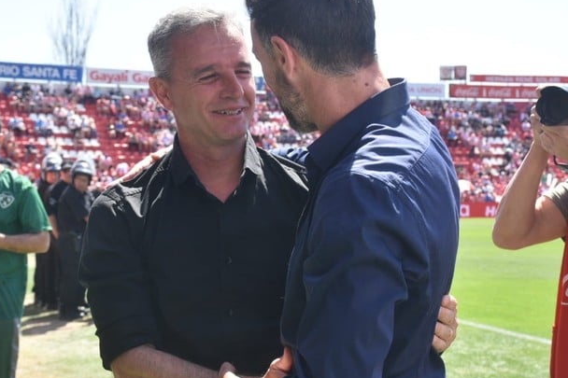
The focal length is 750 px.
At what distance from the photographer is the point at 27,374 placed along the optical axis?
7294 millimetres

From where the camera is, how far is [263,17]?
6.23 ft

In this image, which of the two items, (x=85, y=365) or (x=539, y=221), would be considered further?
(x=85, y=365)

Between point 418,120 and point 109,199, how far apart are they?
3.38ft

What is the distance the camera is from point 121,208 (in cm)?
239

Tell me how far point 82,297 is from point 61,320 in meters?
0.44

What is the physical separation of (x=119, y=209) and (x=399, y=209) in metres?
1.07

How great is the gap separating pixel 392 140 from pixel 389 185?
186 mm

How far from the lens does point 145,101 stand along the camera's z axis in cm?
4586

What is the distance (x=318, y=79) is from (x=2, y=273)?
12.1 ft

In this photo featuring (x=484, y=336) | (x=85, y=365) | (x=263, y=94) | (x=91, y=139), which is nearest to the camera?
(x=85, y=365)

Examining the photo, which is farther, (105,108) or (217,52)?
(105,108)

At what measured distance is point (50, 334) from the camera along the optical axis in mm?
9332

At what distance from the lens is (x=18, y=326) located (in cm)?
498

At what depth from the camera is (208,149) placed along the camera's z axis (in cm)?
260

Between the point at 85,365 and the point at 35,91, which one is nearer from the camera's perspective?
the point at 85,365

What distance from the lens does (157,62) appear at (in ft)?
8.54

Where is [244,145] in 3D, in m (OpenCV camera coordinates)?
(-0.14, -0.16, 2.64)

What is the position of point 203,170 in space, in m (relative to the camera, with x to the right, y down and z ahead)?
(-0.29, -0.07, 2.62)

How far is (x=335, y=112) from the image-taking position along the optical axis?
76.1 inches

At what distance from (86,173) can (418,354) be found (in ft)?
29.4

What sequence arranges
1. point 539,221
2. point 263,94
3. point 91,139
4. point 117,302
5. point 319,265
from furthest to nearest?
1. point 263,94
2. point 91,139
3. point 539,221
4. point 117,302
5. point 319,265

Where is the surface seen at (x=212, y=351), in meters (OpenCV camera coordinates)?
(-0.23, 0.51, 2.36)
